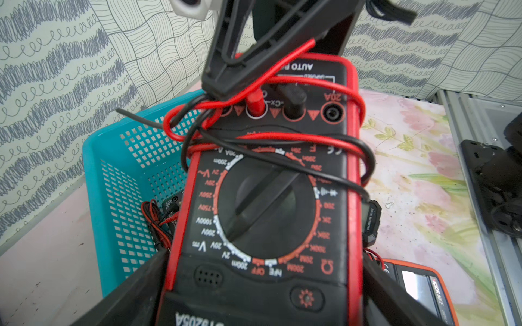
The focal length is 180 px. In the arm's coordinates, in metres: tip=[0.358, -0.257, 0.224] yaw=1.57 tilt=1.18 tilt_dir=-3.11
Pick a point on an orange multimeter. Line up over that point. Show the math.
Orange multimeter: pixel (419, 279)
Going straight down, the gripper lands at: (257, 261)
Error right in the picture ≈ 0.190 m
Error up in the picture ≈ 0.017 m (measured in the arm's xy plane; from this camera angle, the point appears below the landing spot)
Picture right, in the arm's axes = (cos(yaw), sin(yaw)) = (cos(1.57), sin(1.57)) = (0.001, 1.000)
Picture up, in the arm's axes = (-sin(yaw), cos(yaw)) = (-1.000, 0.001)
Move = error right × picture right + error up × picture up = 0.190 × (0.001, 1.000) + 0.017 × (-1.000, 0.001) = (-0.017, 0.190) m
Goal = tip + move = (0.358, -0.257) + (-0.017, 0.190) = (0.341, -0.067) m
Distance to move = √((-0.017)² + 0.190²) = 0.191 m
Lined up before the move (within 0.02 m)? 0.191 ≥ 0.02, so no
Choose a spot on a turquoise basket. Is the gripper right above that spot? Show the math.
Turquoise basket: pixel (134, 171)
Going straight down, the gripper lands at: (257, 261)
Error right in the picture ≈ -0.258 m
Error up in the picture ≈ 0.198 m
Picture right, in the arm's axes = (cos(yaw), sin(yaw)) = (cos(1.57), sin(1.57)) = (0.001, 1.000)
Picture up, in the arm's axes = (-sin(yaw), cos(yaw)) = (-1.000, 0.001)
Move = error right × picture right + error up × picture up = -0.258 × (0.001, 1.000) + 0.198 × (-1.000, 0.001) = (-0.198, -0.258) m
Goal = tip + move = (0.358, -0.257) + (-0.198, -0.258) = (0.160, -0.515) m
Distance to move = √((-0.198)² + (-0.258)²) = 0.325 m
Lined up (within 0.02 m)? 0.325 ≥ 0.02, so no
